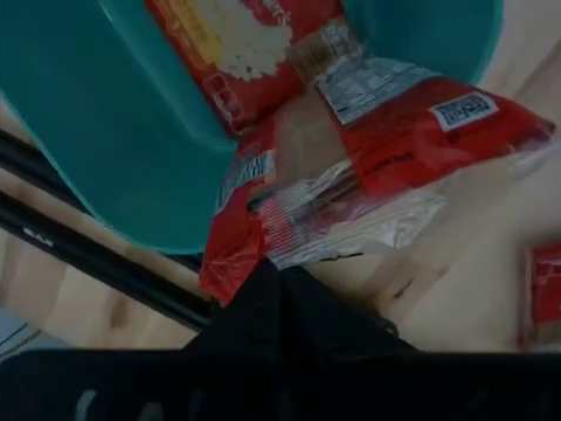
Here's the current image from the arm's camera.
I want to know how far the point at [239, 205] is from the camera. I need it in inches. Answer in JSON.
Answer: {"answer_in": 4.8}
Which is nearer in depth, the black frame rail at [46, 222] or the point at [549, 103]? Answer in JSON.
Answer: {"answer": "point at [549, 103]"}
The point at [16, 270] vs the point at [372, 25]: is the first one farther from the camera? Answer in JSON.
Answer: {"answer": true}
distance the point at [372, 25] and the black frame rail at [46, 222]
I need it in inches. Answer in JSON.
Answer: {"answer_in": 11.5}
Under 3 inches from the camera, the point at [253, 209]? Answer in JSON.
Answer: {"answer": false}
What is the distance between the camera and the point at [420, 273] (inches)? Answer in JSON.
Answer: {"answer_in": 11.7}
